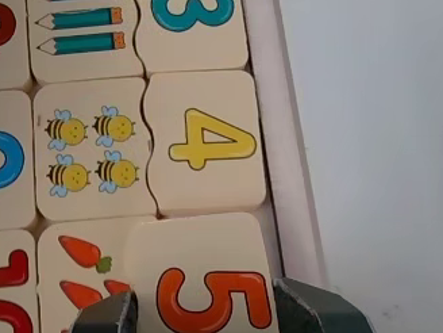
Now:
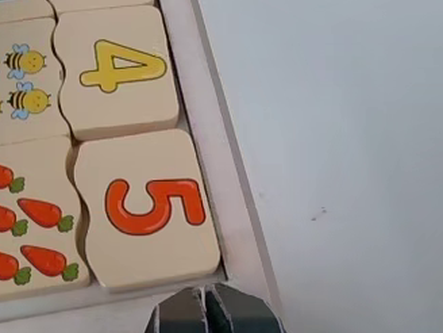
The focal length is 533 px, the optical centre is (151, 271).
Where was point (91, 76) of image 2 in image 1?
[179, 150]
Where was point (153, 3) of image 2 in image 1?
[246, 67]
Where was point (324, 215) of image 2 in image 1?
[397, 315]
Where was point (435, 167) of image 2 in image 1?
out of view
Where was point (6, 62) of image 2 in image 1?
[94, 127]
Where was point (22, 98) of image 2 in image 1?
[110, 169]
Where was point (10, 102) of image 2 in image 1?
[98, 172]
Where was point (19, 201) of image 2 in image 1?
[106, 282]
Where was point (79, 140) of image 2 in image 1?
[163, 215]
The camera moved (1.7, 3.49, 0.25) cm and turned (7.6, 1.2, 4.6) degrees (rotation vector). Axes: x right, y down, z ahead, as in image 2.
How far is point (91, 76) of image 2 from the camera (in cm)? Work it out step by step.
Match in image 1: (179, 150)
Lens distortion: small
Corrected for the turn = (179, 150) rotated by (-7.6, -1.2, -4.6) degrees = (161, 221)
Disparity in y = 221 - 76 = 145 px
Pixels from centre = 221 - 271 = -50 px
Depth = (focal length * move down - pixels from centre * move ahead) / disparity = (533 * 3.49 - (-50) * 0.25) / 145 = (1860.17 - (-12.5)) / 145 = 1872.67 / 145 = 12.9 cm
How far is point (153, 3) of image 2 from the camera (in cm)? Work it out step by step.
Match in image 1: (246, 67)
Lens distortion: small
Corrected for the turn = (246, 67) rotated by (-7.6, -1.2, -4.6) degrees = (218, 139)
Disparity in y = 139 - 3 = 136 px
Pixels from centre = 139 - 271 = -132 px
Depth = (focal length * move down - pixels from centre * move ahead) / disparity = (533 * 3.49 - (-132) * 0.25) / 136 = (1860.17 - (-33)) / 136 = 1893.17 / 136 = 13.9 cm
